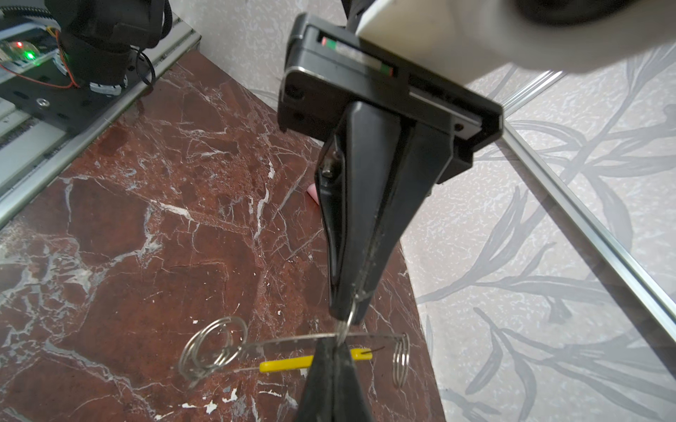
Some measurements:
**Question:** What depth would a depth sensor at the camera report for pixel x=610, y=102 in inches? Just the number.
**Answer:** 20.8

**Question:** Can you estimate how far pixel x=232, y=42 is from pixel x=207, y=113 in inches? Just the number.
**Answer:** 9.6

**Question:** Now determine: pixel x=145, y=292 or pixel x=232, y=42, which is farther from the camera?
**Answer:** pixel x=232, y=42

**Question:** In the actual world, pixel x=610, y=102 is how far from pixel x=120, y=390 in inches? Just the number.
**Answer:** 37.4

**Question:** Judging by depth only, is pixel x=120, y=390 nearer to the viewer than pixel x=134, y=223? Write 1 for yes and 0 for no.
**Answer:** 1

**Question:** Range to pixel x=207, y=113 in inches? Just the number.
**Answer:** 18.1

